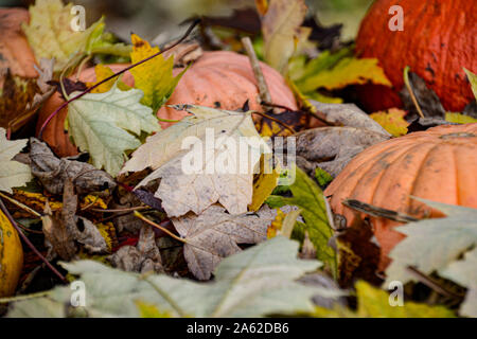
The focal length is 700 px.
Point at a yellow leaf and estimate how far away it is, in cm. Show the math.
Position in the image: (347, 75)
Endpoints: (297, 84), (383, 70)
Span in pixels = sqrt((383 - 297)^2 + (84 - 70)^2) = 87 px
True span: about 8.9 cm
Distance = focal length * true span / span in pixels = 700 * 8.9 / 87 = 71.6 cm
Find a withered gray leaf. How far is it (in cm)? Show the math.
Position in the image: (219, 235)
Endpoints: (183, 249), (276, 214)
Span in pixels = sqrt((276 - 183)^2 + (249 - 214)^2) = 99 px
True span: about 6.6 cm
Distance = focal length * true span / span in pixels = 700 * 6.6 / 99 = 46.7 cm
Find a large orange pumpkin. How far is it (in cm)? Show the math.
Position in the image: (192, 88)
Endpoints: (39, 122), (279, 73)
Span in pixels = sqrt((279 - 39)^2 + (122 - 73)^2) = 245 px
True span: about 22.0 cm
Distance = focal length * true span / span in pixels = 700 * 22.0 / 245 = 62.9 cm
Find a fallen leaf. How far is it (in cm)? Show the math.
Position in the image: (182, 297)
Endpoints: (14, 303), (341, 293)
Span in pixels = sqrt((341 - 14)^2 + (303 - 293)^2) = 327 px
True span: about 18.1 cm
Distance = focal length * true span / span in pixels = 700 * 18.1 / 327 = 38.7 cm
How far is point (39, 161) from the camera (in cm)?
51.6
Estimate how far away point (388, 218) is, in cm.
42.5
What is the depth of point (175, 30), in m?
0.711
